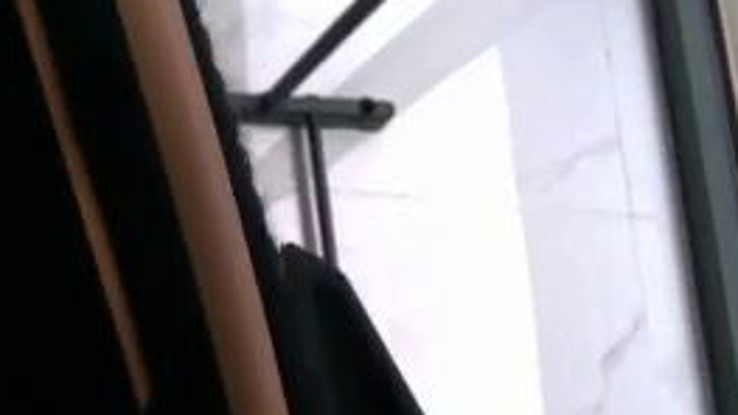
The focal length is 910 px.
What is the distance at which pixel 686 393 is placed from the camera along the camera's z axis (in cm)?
98.7

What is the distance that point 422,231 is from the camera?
97.3 centimetres

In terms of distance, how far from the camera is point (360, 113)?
959 millimetres

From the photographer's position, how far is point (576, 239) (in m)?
1.02

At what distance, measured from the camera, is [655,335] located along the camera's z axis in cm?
100.7

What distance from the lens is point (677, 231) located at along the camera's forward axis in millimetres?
1042

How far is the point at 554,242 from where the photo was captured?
1016 millimetres

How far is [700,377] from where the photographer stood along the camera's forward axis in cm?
99.4
